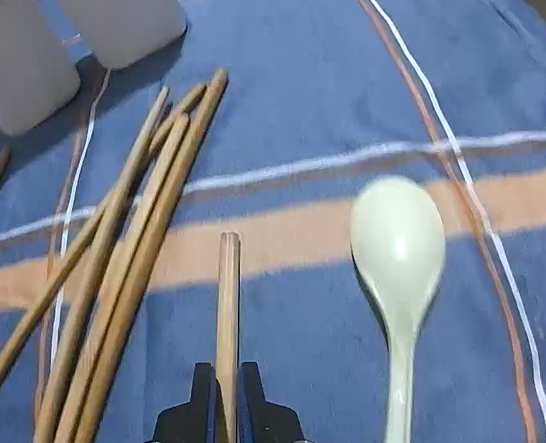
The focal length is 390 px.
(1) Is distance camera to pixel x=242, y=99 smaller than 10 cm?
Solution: No.
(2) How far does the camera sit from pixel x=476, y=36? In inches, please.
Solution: The depth is 7.9 in.
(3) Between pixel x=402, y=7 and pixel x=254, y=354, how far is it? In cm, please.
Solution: approx 23.3 cm
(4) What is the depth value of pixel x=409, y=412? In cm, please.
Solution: The camera is 11.0 cm from pixel x=409, y=412.
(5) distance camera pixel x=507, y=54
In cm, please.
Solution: It's about 18.9 cm away.
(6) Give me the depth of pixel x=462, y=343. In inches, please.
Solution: 4.7 in.
